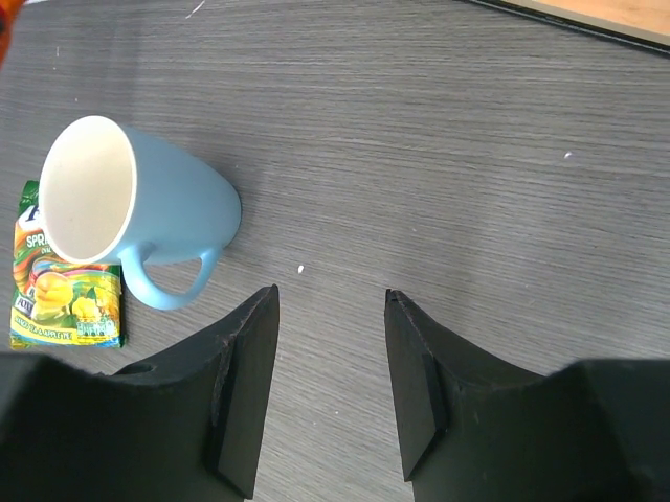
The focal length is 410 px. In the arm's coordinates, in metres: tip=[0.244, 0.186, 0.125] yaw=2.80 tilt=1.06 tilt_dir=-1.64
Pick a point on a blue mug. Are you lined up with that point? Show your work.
Blue mug: pixel (169, 213)
Where the gripper would land if lowered straight down: (411, 300)
Offset right in the picture ≈ -0.114 m
Offset up in the picture ≈ 0.047 m
Picture right, in the arm's axes = (cos(yaw), sin(yaw)) = (cos(2.80), sin(2.80)) = (-0.942, 0.335)
Picture up, in the arm's axes = (-sin(yaw), cos(yaw)) = (-0.335, -0.942)
Move = offset right × picture right + offset up × picture up = -0.114 × (-0.942, 0.335) + 0.047 × (-0.335, -0.942) = (0.092, -0.082) m
New position = tip + move = (0.244, 0.186) + (0.092, -0.082) = (0.336, 0.104) m
Distance to move = √(0.092² + (-0.082)²) = 0.123 m
Lined up (within 0.02 m)? 0.123 ≥ 0.02, so no
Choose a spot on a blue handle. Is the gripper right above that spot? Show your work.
Blue handle: pixel (133, 256)
Where the gripper would land if lowered straight down: (411, 300)
Offset right in the picture ≈ -0.123 m
Offset up in the picture ≈ 0.022 m
Picture right, in the arm's axes = (cos(yaw), sin(yaw)) = (cos(2.80), sin(2.80)) = (-0.942, 0.335)
Picture up, in the arm's axes = (-sin(yaw), cos(yaw)) = (-0.335, -0.942)
Move = offset right × picture right + offset up × picture up = -0.123 × (-0.942, 0.335) + 0.022 × (-0.335, -0.942) = (0.108, -0.062) m
New position = tip + move = (0.244, 0.186) + (0.108, -0.062) = (0.352, 0.124) m
Distance to move = √(0.108² + (-0.062)²) = 0.125 m
Lined up (within 0.02 m)? 0.125 ≥ 0.02, so no
